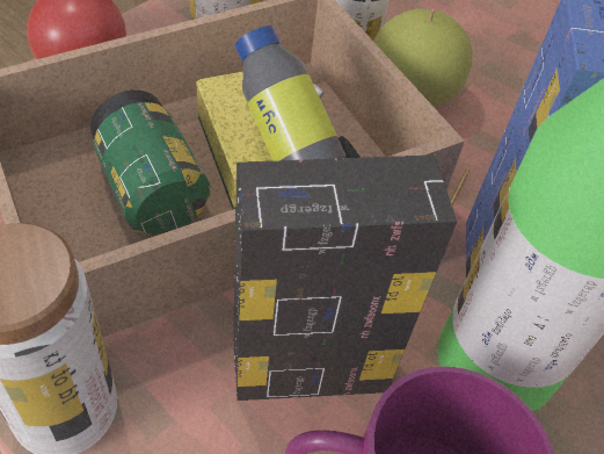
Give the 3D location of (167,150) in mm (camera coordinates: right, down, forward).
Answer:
(-92, -52, 472)

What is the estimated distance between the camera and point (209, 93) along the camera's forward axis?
543 millimetres

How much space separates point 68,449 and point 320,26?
39.1 cm

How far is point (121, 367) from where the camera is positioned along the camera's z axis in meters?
0.442

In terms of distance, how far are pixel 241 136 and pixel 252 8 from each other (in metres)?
0.119

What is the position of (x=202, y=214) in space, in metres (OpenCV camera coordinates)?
(-0.075, -0.010, 0.520)

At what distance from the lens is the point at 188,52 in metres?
0.561

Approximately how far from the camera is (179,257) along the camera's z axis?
428mm

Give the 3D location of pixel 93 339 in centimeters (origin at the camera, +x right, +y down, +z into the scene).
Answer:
(-10.5, 5.6, 34.6)

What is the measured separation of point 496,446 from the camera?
1.280 ft

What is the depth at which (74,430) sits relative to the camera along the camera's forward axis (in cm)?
37.7

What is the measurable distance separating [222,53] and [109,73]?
0.319 ft

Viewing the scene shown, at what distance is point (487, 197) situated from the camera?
48.4 cm

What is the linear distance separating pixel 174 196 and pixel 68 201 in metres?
0.099

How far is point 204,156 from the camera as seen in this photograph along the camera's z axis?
55.7cm

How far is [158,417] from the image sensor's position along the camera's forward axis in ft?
1.393
